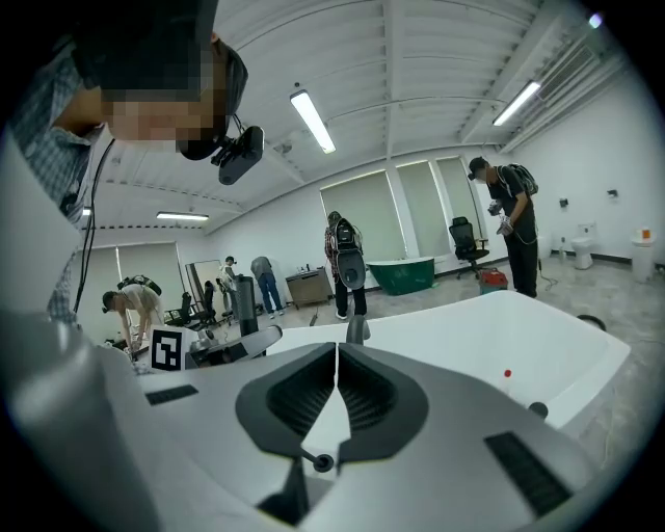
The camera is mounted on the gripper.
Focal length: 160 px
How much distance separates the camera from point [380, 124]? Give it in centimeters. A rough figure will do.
Roughly 200cm from the viewpoint.
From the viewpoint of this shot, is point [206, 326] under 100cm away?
Nope.
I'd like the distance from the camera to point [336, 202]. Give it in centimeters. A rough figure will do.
Roughly 340cm from the viewpoint.
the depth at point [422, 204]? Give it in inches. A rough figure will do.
I'd say 115in.
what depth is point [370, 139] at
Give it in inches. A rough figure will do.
I'd say 94in.
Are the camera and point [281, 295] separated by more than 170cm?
Yep.
